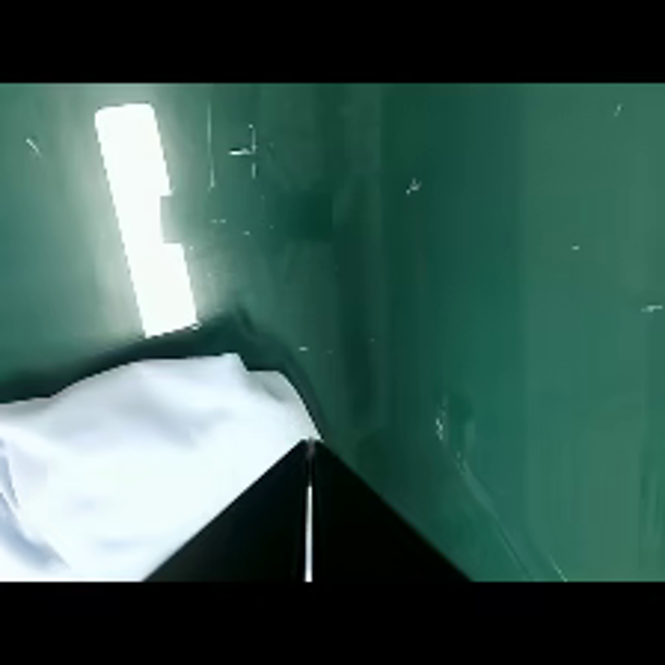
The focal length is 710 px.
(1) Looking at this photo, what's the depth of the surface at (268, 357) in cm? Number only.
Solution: 34.6
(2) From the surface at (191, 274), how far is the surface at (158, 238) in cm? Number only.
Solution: 2.2
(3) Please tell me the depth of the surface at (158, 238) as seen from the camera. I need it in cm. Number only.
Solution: 32.1
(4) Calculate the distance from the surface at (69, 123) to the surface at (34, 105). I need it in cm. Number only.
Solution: 1.5
